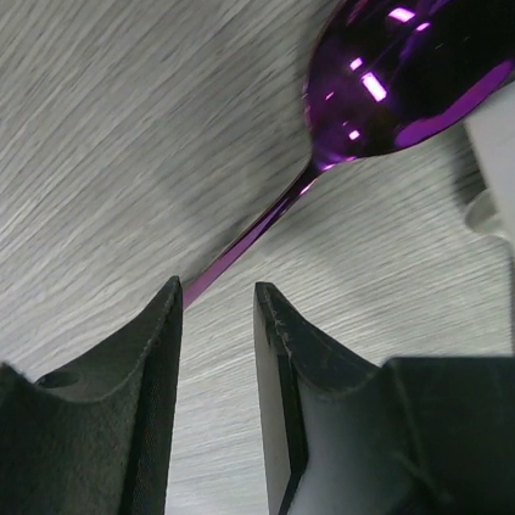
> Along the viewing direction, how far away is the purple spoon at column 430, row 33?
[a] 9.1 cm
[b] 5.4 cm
a
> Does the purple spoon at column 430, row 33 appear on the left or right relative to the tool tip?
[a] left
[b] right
b
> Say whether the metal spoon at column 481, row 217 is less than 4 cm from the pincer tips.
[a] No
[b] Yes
a
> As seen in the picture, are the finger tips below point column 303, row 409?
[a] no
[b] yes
a
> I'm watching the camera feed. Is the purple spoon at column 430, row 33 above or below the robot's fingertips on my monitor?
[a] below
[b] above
b
